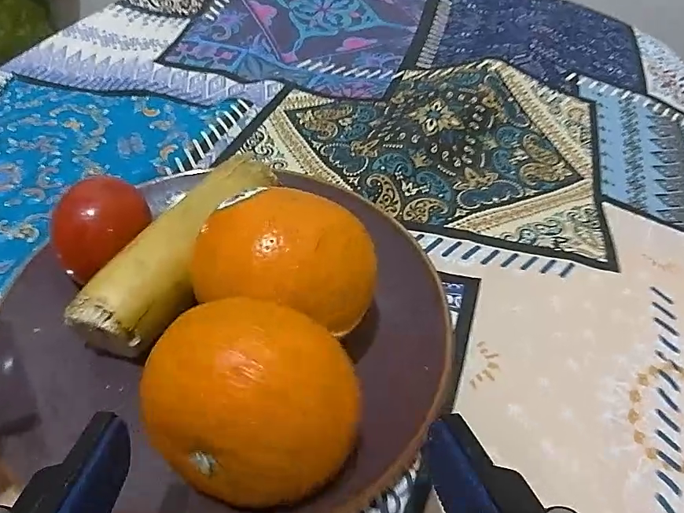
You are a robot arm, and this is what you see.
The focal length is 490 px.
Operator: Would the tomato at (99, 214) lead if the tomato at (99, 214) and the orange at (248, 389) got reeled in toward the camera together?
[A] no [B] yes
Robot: [A] no
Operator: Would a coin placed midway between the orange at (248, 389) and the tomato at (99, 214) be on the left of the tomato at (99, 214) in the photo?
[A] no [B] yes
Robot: [A] no
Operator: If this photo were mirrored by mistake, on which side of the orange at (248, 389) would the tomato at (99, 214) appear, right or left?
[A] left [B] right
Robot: [B] right
